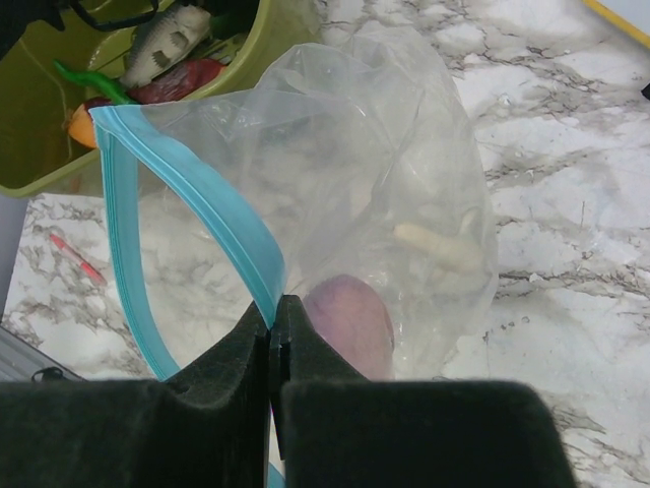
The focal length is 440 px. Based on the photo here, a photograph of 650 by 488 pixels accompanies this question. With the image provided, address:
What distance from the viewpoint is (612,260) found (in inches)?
14.40

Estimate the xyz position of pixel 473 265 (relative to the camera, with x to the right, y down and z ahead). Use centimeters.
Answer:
(8.6, 1.3, 26.1)

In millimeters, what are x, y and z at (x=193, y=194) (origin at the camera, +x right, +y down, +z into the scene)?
(-27, -10, 87)

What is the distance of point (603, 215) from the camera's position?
14.58 inches

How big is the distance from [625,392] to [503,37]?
12.55 inches

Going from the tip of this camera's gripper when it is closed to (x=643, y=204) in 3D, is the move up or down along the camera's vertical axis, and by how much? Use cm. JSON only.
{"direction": "up", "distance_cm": 5.0}

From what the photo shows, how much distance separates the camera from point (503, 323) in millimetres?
395

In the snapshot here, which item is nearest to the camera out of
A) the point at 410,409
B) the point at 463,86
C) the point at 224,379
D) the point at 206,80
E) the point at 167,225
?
the point at 410,409

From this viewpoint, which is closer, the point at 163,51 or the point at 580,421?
the point at 580,421

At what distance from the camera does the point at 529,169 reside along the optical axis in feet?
1.29

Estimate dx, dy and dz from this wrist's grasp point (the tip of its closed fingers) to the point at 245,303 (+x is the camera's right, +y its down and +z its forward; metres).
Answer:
(-0.076, 0.049, 0.355)

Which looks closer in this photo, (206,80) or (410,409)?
(410,409)

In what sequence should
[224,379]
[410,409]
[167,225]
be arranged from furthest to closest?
1. [167,225]
2. [224,379]
3. [410,409]

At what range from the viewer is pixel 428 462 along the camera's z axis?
1.20 inches

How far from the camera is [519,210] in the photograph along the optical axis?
0.40m

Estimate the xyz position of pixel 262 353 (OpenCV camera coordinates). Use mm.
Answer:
(-14, 24, 95)

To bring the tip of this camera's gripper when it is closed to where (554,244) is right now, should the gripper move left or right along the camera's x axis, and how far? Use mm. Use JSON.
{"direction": "right", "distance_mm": 209}

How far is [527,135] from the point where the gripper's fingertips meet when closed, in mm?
335

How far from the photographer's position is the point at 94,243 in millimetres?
611

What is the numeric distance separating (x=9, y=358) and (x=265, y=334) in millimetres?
777

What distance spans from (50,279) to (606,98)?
0.73m

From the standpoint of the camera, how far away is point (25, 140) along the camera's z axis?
0.50 meters

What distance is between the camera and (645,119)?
0.36 metres

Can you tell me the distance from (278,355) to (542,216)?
358 mm

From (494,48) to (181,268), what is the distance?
418 millimetres

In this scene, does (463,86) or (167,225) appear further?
(167,225)
